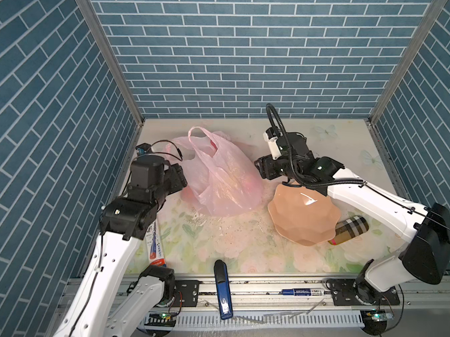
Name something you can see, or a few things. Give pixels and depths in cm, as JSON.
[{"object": "blue black handheld device", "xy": [220, 272], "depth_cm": 77.4}]
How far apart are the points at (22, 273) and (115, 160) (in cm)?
51.2
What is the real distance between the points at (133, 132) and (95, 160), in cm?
34.0
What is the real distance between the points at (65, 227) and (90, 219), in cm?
13.0
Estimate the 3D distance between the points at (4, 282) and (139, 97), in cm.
81.3
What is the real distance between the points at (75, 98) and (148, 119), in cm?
45.6
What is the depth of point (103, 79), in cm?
97.0
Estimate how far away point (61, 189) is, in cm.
74.2
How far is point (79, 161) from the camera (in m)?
0.819
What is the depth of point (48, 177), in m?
0.693
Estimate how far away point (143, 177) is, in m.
0.497
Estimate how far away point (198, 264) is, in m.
0.810
